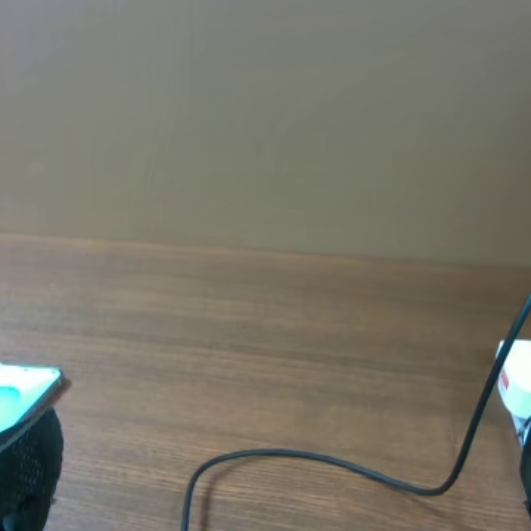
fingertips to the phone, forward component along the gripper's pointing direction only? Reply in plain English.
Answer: Depth-wise, along the approach, the phone lies in front of the fingers by 22.8cm.
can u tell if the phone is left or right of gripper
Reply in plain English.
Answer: To grasp the phone, the jaws have to slide left.
